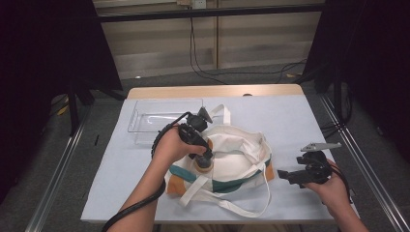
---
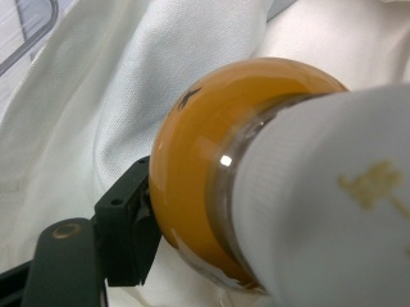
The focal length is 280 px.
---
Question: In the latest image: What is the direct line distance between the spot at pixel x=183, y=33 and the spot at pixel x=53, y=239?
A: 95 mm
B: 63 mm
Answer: A: 95 mm

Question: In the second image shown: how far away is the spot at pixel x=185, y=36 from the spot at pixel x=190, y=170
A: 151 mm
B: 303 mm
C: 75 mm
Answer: C: 75 mm

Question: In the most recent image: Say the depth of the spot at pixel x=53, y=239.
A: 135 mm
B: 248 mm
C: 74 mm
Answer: C: 74 mm

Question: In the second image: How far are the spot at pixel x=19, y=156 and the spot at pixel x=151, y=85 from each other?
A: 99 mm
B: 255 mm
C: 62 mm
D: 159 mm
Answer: C: 62 mm

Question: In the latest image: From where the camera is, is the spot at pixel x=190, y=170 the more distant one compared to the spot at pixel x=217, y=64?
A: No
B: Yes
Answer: A: No

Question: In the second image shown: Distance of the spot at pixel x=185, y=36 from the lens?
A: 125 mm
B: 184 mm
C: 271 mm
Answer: A: 125 mm

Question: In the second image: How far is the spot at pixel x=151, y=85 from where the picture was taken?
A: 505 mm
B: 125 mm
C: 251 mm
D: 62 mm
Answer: B: 125 mm

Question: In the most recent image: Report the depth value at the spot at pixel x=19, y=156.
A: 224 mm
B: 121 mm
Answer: B: 121 mm

